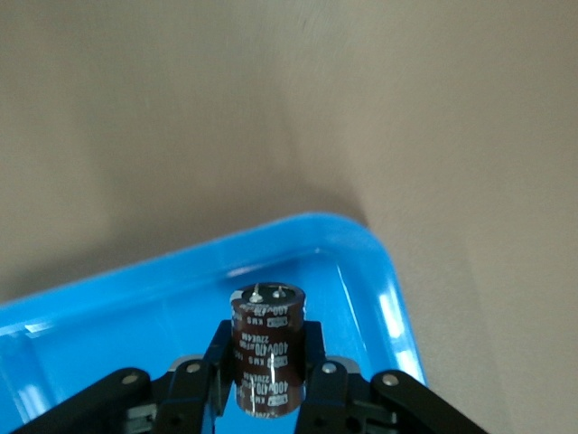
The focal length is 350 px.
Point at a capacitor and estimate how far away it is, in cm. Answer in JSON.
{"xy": [265, 348], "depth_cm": 13.3}
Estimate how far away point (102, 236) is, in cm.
20.1
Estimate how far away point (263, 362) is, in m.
0.134
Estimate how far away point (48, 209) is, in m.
0.202
